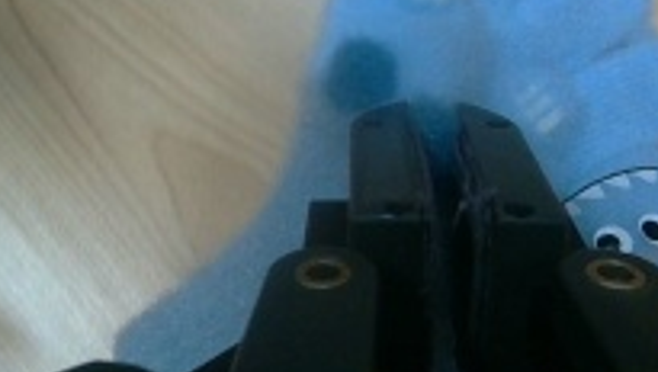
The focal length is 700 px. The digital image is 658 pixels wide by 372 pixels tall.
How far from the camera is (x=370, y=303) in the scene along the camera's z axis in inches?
2.66

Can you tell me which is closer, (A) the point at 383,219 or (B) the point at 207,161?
(A) the point at 383,219

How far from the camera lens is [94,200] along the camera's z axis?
0.533ft

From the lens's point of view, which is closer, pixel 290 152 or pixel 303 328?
pixel 303 328

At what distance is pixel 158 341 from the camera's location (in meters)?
0.149

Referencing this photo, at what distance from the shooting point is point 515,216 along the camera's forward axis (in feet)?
0.258

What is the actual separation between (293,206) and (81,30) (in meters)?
0.071

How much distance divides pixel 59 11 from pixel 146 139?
1.70 inches

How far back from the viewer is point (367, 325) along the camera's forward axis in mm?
65

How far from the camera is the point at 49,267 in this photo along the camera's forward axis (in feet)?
0.521

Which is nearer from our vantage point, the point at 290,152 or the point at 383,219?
the point at 383,219

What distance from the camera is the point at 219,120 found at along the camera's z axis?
0.166 m

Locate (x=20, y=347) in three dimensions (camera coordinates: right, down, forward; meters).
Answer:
(-0.065, 0.034, 0.154)

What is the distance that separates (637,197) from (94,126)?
0.122 metres

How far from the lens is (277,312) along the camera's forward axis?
6.7cm

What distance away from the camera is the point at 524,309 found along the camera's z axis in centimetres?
7.8

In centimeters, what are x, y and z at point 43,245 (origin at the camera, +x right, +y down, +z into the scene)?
(-6.4, 1.3, 16.0)

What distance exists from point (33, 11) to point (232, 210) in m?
0.075

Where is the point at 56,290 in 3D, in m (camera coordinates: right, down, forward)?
(-0.059, 0.023, 0.157)

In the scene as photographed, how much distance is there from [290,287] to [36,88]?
0.410 ft

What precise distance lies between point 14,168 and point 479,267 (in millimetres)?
126
